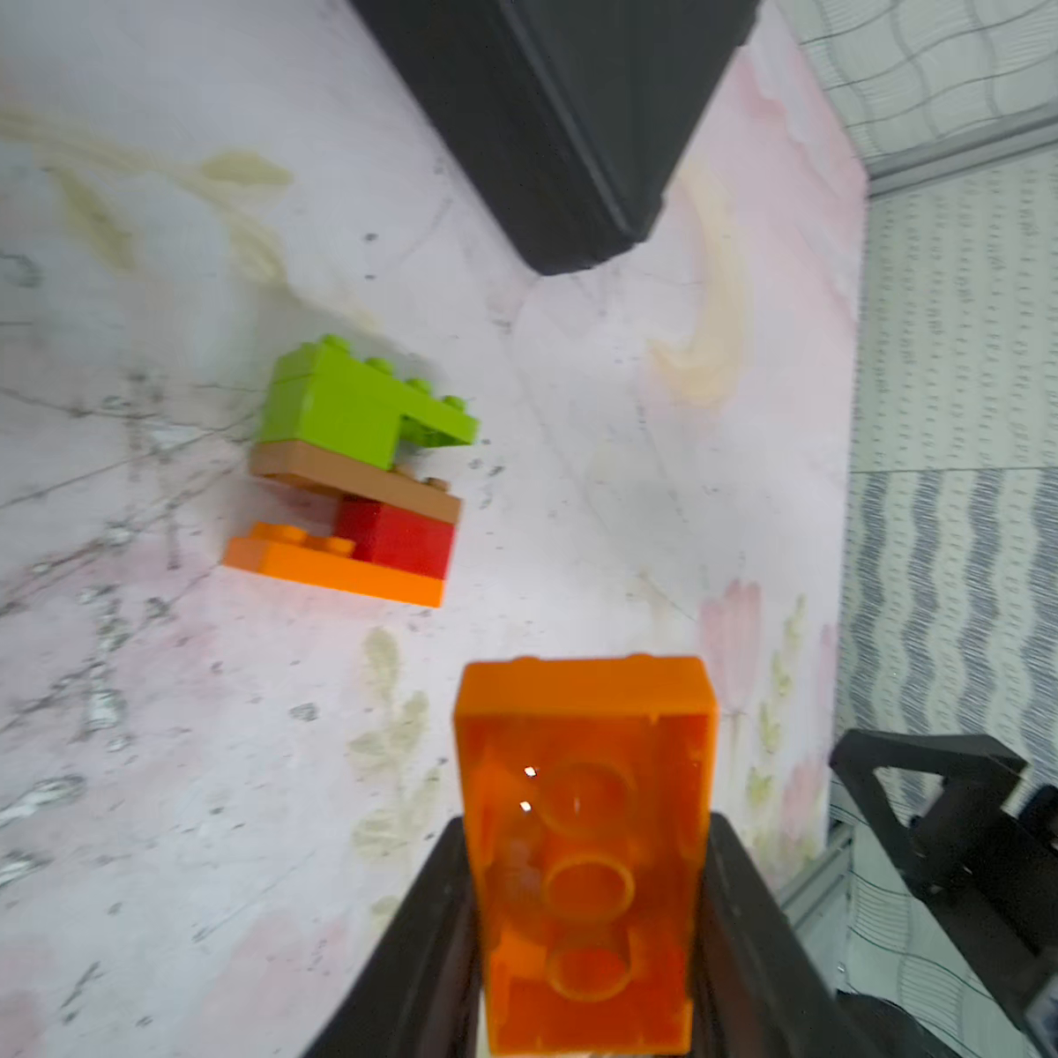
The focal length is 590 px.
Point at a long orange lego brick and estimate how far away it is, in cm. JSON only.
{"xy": [585, 825], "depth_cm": 7.5}
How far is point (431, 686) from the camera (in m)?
0.249
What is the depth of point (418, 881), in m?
0.079
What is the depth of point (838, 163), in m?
0.606
